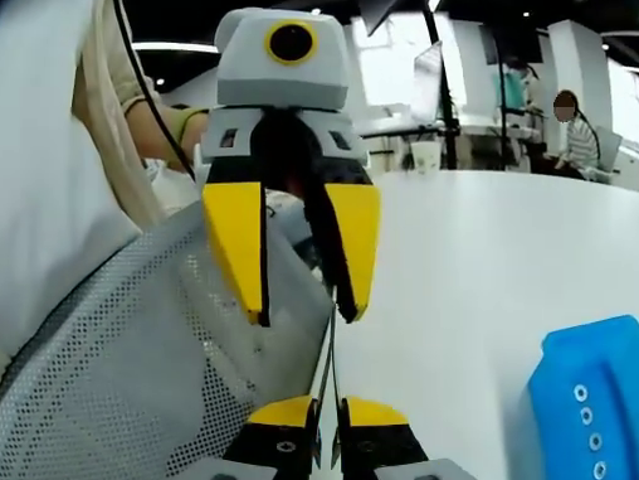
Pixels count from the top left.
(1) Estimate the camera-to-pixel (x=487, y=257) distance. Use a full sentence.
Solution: From the viewpoint of this photo, pixel (x=487, y=257) is 28.7 centimeters away.
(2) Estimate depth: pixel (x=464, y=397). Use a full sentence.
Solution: Looking through the camera, pixel (x=464, y=397) is about 15.0 centimeters away.
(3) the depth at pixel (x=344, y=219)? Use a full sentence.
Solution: The camera sees pixel (x=344, y=219) at a depth of 8.9 centimeters.
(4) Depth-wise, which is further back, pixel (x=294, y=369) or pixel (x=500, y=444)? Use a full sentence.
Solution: Of pixel (x=294, y=369) and pixel (x=500, y=444), the more distant from the viewpoint is pixel (x=294, y=369).
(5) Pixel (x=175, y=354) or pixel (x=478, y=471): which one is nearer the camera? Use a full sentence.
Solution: For pixel (x=175, y=354) versus pixel (x=478, y=471), closer to the camera is pixel (x=478, y=471).
